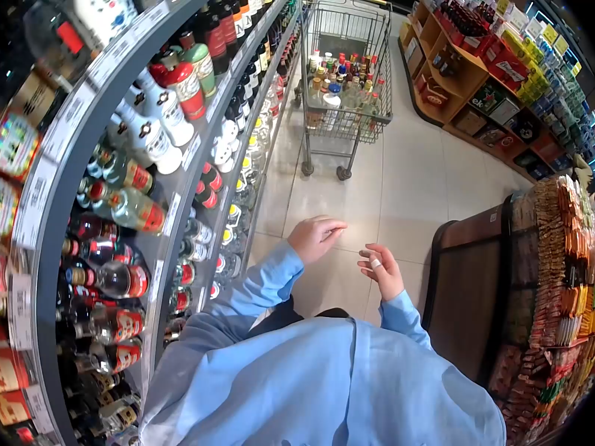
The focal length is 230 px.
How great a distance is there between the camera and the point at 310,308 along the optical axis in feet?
4.15

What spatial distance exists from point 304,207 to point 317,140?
48.3 cm

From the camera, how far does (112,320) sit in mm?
310

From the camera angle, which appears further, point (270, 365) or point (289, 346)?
point (289, 346)

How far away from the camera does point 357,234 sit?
53.75 inches

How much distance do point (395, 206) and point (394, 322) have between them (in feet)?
3.84

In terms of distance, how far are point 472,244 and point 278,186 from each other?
1.20 m

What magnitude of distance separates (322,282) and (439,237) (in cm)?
85.3

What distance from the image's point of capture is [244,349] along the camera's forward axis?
21.6 cm

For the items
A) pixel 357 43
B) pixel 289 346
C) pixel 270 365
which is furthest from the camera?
pixel 357 43

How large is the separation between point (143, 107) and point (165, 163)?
164 millimetres

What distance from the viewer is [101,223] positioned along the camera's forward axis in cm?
39.6

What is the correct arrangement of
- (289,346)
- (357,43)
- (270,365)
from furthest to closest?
(357,43), (289,346), (270,365)

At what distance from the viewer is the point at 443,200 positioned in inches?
56.18

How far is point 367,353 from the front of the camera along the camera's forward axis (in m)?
0.24

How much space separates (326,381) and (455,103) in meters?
2.00

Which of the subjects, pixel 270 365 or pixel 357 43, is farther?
pixel 357 43

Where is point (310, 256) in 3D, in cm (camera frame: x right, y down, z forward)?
(2.2, 5.8, 39.0)

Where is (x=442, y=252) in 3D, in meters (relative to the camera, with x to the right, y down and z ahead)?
(0.907, 0.185, 1.215)

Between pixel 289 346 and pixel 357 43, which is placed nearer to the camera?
pixel 289 346

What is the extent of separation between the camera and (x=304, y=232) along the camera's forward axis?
15.40 inches

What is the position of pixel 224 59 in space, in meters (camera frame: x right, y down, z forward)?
(-0.225, -0.530, 0.575)

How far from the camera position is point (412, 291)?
4.208 feet
